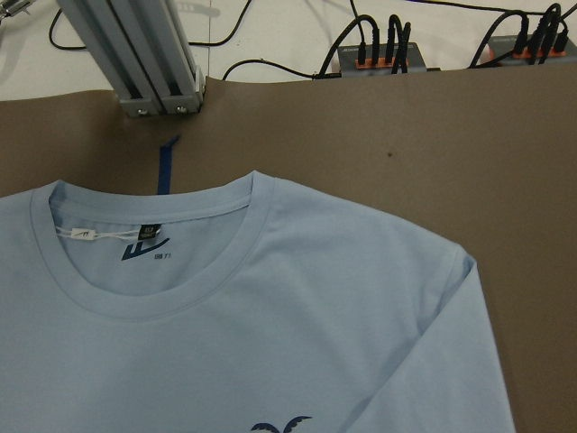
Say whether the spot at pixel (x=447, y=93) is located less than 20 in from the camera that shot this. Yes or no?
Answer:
yes
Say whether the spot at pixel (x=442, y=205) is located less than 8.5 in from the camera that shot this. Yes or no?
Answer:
no
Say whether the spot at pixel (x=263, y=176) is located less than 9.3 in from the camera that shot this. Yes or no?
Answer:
no
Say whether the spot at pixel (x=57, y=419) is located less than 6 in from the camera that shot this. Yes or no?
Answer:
no
